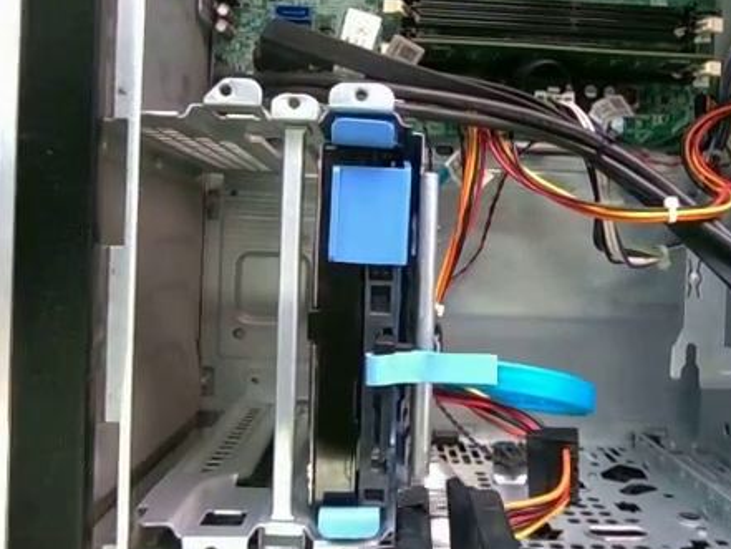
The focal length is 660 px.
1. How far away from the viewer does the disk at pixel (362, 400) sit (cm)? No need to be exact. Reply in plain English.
Along the camera's viewing axis, the disk at pixel (362, 400) is 18 centimetres out.
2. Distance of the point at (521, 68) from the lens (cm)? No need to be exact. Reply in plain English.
The distance between the lens and the point at (521, 68) is 29 centimetres.
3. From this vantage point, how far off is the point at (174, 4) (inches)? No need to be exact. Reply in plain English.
Seen from the camera, the point at (174, 4) lies at a depth of 10 inches.
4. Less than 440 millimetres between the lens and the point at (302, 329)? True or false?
True.
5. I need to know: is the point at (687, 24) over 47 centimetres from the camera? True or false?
False.
